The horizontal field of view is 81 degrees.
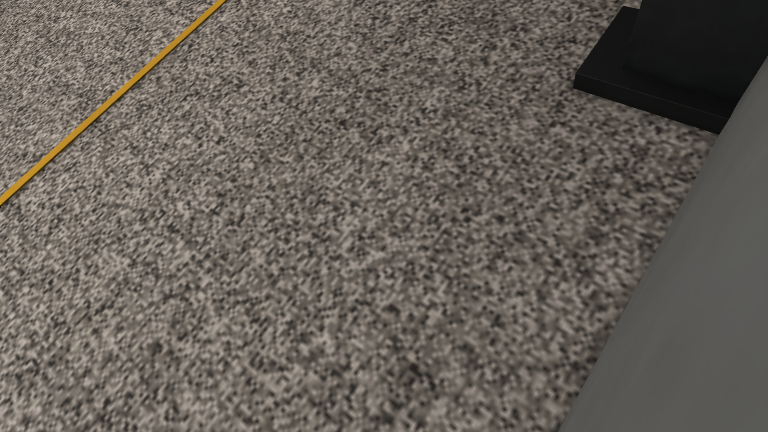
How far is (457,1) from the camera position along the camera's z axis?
1.60m

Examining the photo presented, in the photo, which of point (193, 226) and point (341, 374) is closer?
point (341, 374)

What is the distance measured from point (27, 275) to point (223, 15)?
4.011ft

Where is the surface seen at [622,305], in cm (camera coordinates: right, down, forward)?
(52.2, 19.6, 98.4)

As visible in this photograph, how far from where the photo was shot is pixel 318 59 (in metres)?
1.62

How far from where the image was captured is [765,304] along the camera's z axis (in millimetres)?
177

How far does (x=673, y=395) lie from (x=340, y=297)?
955 millimetres

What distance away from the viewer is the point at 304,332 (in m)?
1.12

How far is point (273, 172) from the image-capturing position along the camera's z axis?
4.598 ft

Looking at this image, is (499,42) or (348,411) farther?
(499,42)

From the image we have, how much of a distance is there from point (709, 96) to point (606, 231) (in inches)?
17.27

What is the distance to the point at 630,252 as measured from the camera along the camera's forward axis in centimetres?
103.6

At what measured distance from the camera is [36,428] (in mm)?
1156

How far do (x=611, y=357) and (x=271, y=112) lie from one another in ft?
4.14

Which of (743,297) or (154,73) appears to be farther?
(154,73)

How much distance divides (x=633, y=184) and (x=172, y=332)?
1252mm

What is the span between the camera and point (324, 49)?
5.370ft

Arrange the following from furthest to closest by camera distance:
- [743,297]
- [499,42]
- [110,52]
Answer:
1. [110,52]
2. [499,42]
3. [743,297]

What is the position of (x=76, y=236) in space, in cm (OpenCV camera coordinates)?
(-99.8, 6.7, 145.8)

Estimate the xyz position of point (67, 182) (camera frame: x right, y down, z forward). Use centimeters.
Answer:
(-112.5, -11.9, 159.7)

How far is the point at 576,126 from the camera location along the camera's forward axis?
1.24m

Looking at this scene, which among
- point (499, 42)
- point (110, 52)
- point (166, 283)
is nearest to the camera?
point (166, 283)

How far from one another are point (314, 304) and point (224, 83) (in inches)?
38.57
